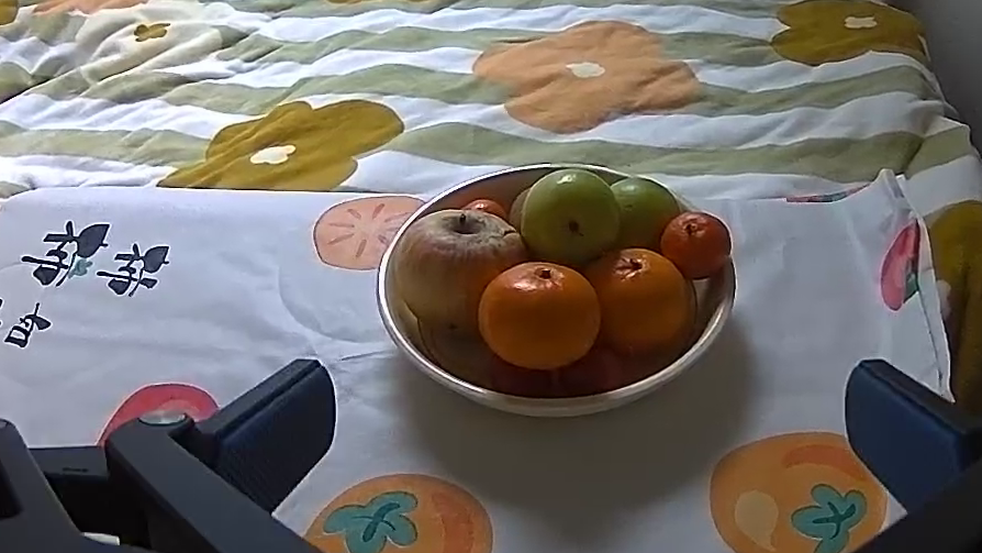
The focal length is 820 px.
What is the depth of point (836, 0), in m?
1.244
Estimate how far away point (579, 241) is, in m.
0.434
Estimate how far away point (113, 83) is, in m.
1.092
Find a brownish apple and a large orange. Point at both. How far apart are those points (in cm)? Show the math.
Brownish apple: at (457, 263), depth: about 41.7 cm
Large orange: at (539, 316), depth: about 38.4 cm
Difference across the image: about 4.9 cm
Depth difference = 41.7 - 38.4 = 3.3 cm
Distance = sqrt(difference across the image^2 + depth difference^2) = sqrt(4.9^2 + 3.3^2) = 5.9 cm
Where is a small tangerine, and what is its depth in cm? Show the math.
Position in the image: (695, 243)
Opposite edges: (671, 219), (722, 267)
Apparent span = sqrt((722 - 671)^2 + (267 - 219)^2) = 70 px
Real span: about 3.9 cm
Distance from the camera = focal length * real span / apparent span = 820 * 3.9 / 70 = 45.7 cm
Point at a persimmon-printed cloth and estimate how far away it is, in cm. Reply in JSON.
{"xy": [133, 312], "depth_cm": 47.0}
